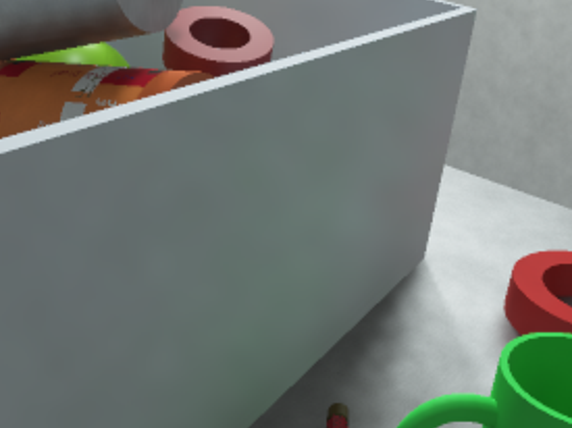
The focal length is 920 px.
1. the surface at column 263, row 404 vs the surface at column 98, row 397, which is further away
The surface at column 263, row 404
2. Depth comparison between the surface at column 223, row 387 and the surface at column 132, row 123: which is farther?
The surface at column 223, row 387
3. how far away is the surface at column 302, row 252 from the camera in this shot
Approx. 41.8 centimeters
4. How far back from the surface at column 148, row 422 is the surface at column 562, row 308 along the optical axis?
Approx. 18.0 centimeters
